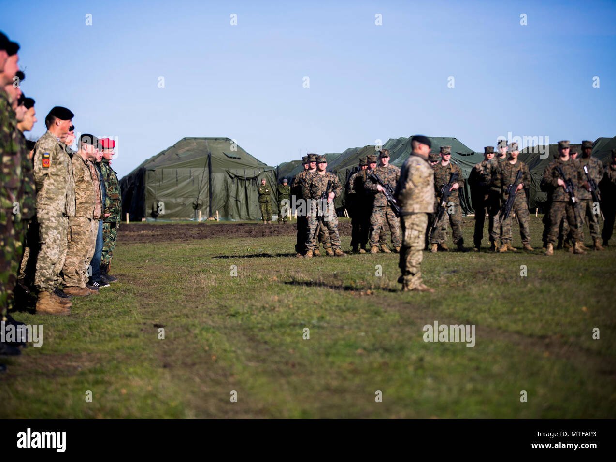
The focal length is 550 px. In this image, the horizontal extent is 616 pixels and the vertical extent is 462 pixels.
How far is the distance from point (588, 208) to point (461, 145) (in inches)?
944

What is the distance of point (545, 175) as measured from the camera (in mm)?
11965

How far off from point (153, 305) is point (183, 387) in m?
4.26

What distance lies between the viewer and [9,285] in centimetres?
575

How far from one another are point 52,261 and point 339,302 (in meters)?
4.13

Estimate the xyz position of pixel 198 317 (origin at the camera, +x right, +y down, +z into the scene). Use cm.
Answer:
(-151, 119, 754)

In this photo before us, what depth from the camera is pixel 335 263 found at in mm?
12095

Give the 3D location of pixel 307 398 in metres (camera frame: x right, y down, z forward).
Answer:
(-0.01, 1.30, 4.24)

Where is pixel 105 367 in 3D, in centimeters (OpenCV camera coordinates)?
(-203, 137, 551)

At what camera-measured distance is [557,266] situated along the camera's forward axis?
961 centimetres

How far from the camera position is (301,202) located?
14.3 m

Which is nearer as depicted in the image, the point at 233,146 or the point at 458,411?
the point at 458,411

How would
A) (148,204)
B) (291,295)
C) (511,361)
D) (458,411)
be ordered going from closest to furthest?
(458,411), (511,361), (291,295), (148,204)

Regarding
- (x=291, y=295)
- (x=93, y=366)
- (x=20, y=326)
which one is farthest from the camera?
(x=291, y=295)

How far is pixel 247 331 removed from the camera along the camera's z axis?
21.3ft

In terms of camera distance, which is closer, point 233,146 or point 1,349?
point 1,349

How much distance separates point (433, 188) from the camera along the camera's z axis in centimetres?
798

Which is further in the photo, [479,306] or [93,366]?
[479,306]

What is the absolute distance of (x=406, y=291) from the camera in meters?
8.04

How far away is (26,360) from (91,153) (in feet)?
16.9

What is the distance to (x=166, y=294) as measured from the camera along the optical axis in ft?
32.1

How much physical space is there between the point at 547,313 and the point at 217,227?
2472 centimetres

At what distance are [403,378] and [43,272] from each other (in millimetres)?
5646
